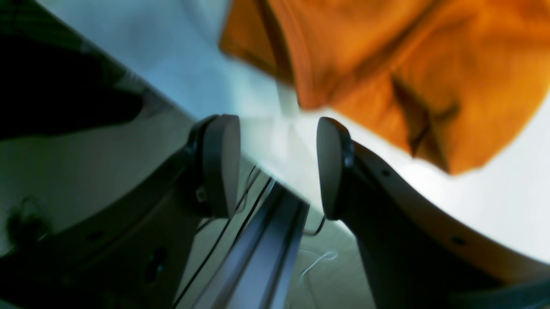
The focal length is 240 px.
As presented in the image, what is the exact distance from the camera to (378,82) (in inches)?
7.08

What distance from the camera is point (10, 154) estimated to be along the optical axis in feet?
4.75

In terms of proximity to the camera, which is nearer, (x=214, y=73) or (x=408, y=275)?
(x=408, y=275)

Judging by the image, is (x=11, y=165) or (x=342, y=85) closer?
(x=342, y=85)

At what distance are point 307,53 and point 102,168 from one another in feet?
4.96

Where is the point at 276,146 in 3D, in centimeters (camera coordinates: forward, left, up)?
(21.6, -0.1, 0.8)

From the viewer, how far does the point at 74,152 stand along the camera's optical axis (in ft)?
4.35

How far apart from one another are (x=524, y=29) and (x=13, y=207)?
2.43 meters

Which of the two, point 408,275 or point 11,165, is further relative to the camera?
point 11,165

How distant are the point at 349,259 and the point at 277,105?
104.9 centimetres

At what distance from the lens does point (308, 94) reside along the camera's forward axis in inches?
7.61

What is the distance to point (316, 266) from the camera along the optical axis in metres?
1.11

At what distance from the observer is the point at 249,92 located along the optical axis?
0.21 metres

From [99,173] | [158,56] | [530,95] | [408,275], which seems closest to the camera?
[408,275]

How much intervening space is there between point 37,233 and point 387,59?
7.449ft

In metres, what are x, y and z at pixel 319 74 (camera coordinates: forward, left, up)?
(0.188, -0.035, 0.064)

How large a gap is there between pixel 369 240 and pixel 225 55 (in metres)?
0.19

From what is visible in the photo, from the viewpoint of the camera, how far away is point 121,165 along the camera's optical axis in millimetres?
1276

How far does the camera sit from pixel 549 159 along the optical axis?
0.554 ft

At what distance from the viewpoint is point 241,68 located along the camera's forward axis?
0.20m

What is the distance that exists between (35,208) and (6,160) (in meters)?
0.35

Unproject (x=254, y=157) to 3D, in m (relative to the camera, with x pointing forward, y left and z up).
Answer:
(0.224, 0.020, -0.002)

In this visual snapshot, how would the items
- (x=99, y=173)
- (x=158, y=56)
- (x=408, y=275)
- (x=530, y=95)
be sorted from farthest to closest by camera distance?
(x=99, y=173) > (x=158, y=56) > (x=530, y=95) > (x=408, y=275)
